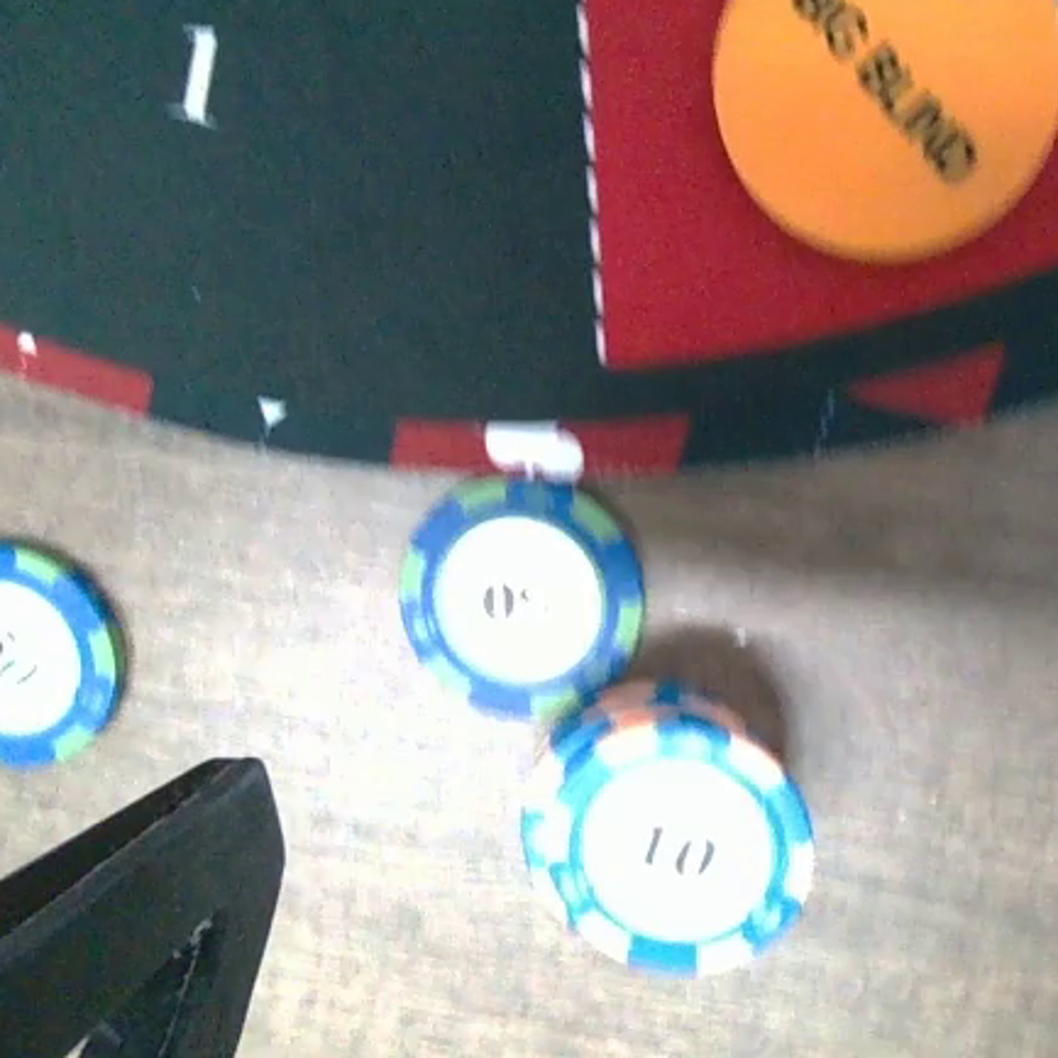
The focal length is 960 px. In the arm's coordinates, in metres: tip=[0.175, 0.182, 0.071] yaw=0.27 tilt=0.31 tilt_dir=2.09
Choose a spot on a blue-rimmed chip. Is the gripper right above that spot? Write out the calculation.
Blue-rimmed chip: pixel (8, 636)
Where the gripper would land: (702, 634)
Offset right in the image ≈ -0.119 m
Offset up in the image ≈ -0.002 m
Image right, in the arm's axes = (cos(yaw), sin(yaw)) = (cos(0.27), sin(0.27)) = (0.964, 0.267)
Image up, in the arm's axes = (-sin(yaw), cos(yaw)) = (-0.267, 0.964)
Move = offset right × image right + offset up × image up = -0.119 × (0.964, 0.267) + (-0.002) × (-0.267, 0.964) = (-0.114, -0.034) m
Goal = tip + move = (0.175, 0.182) + (-0.114, -0.034) = (0.061, 0.148) m
Distance to move = √((-0.114)² + (-0.034)²) = 0.119 m
Lined up (within 0.02 m)? 0.119 ≥ 0.02, so no
